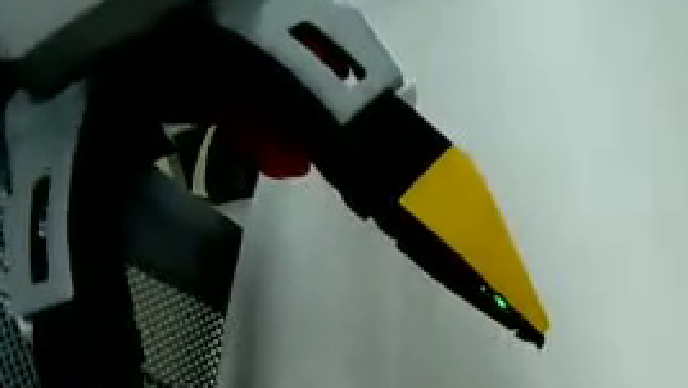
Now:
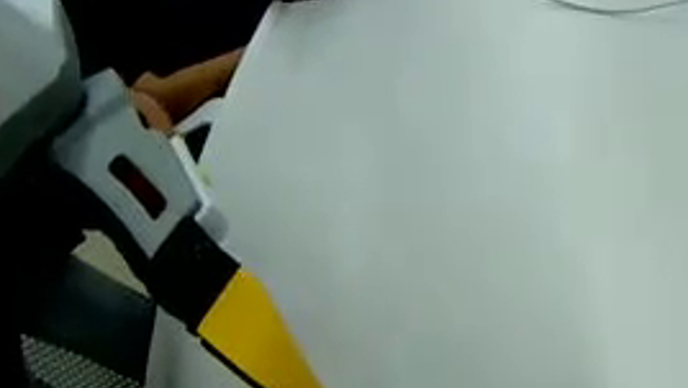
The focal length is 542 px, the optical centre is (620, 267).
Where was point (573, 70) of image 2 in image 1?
[663, 23]
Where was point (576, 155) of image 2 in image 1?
[679, 88]
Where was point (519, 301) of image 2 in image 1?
[645, 203]
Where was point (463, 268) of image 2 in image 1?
[586, 175]
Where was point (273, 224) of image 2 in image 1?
hidden
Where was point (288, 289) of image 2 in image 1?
hidden
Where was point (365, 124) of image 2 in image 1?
[465, 59]
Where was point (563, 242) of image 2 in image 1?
[679, 156]
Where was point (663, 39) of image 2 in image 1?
out of view
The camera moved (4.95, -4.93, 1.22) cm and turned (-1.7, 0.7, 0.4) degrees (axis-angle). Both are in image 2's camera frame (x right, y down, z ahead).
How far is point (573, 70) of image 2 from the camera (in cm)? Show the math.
In image 1: (663, 23)
Lens distortion: too large to triangulate
Depth ≈ 30.2 cm
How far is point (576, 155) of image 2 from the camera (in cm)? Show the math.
In image 1: (679, 88)
Lens distortion: too large to triangulate
Depth ≈ 26.6 cm
